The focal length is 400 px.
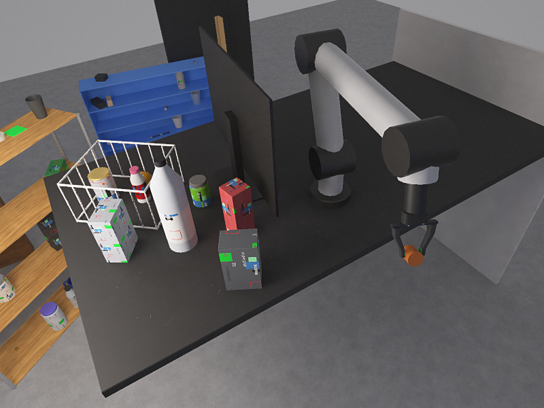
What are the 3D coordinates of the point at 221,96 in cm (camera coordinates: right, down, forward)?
(-17.0, -36.0, 132.9)

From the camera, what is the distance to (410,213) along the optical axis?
85.9 centimetres

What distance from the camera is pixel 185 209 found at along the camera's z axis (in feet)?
3.63

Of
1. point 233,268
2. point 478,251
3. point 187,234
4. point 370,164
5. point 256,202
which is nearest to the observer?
point 233,268

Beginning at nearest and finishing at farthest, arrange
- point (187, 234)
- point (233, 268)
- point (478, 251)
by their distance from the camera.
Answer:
1. point (233, 268)
2. point (187, 234)
3. point (478, 251)

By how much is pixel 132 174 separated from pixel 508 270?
2.04 metres

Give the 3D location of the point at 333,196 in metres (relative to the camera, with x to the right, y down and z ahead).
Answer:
(0.201, -0.026, 1.292)

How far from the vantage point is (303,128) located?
1682 millimetres

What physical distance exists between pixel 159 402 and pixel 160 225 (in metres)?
0.96

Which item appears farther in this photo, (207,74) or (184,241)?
(207,74)

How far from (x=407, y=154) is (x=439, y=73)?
1393 mm

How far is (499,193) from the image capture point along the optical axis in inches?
74.69

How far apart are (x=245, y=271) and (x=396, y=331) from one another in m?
1.24

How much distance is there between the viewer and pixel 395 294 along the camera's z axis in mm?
2119

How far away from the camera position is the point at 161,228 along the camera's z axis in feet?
4.17

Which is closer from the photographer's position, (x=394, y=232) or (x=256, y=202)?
(x=394, y=232)

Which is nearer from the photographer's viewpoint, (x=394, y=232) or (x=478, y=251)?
(x=394, y=232)

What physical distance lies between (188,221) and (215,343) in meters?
1.05

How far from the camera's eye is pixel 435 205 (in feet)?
4.21

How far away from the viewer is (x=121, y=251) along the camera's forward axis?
1.14 meters

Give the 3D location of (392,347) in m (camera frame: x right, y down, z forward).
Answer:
(0.574, 0.688, 1.894)

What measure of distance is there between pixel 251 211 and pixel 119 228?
0.38 meters

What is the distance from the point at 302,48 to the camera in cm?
109.4
